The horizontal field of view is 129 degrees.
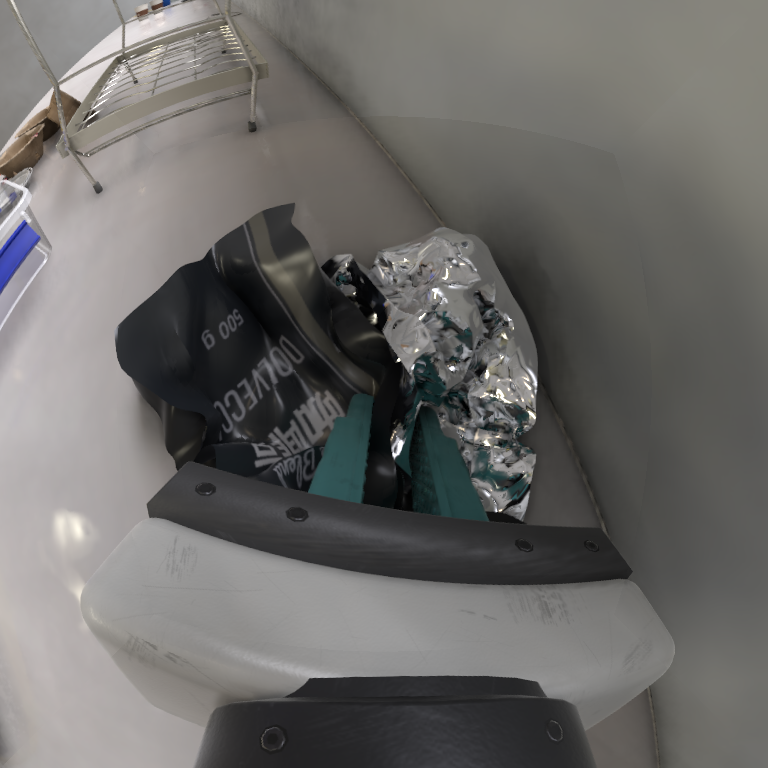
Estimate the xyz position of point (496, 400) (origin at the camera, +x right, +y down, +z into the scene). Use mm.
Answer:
(61, 9, 176)

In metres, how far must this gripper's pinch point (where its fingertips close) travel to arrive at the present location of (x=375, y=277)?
0.08

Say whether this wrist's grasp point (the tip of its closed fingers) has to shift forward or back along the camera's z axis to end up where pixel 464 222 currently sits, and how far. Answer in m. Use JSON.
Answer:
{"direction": "forward", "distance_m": 0.040}

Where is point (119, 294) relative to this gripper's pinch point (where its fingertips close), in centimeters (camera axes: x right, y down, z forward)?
(-20.6, -8.8, 1.5)

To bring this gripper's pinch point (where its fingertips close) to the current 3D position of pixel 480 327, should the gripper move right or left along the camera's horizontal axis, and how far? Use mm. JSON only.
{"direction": "right", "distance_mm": 42}

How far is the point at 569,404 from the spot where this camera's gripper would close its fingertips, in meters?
0.11

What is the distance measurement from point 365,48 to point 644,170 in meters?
0.29

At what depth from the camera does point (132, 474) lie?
0.16 meters

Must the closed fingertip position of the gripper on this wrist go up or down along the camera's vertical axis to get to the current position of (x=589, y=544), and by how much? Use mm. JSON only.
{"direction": "down", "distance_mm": 20}

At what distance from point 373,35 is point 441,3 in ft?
0.37

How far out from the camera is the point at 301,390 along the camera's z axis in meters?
0.19

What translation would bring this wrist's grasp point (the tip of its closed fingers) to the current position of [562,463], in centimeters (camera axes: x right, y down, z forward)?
(11.3, 3.2, 1.3)

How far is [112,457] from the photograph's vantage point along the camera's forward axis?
0.539 ft

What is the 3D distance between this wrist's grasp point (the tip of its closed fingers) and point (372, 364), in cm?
3.2

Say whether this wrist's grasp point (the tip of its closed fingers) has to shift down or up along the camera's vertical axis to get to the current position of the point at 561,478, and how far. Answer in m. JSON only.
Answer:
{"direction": "down", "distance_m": 0.041}

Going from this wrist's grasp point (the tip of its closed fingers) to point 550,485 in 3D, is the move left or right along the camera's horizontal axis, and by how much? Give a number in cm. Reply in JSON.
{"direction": "right", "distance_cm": 10.2}

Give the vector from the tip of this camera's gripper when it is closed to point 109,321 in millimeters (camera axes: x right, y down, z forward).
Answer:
(-207, -66, 8)

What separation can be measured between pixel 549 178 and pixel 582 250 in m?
0.04

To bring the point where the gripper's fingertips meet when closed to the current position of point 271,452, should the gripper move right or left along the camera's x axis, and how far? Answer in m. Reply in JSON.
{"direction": "left", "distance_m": 0.060}

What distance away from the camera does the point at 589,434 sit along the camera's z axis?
0.598 feet
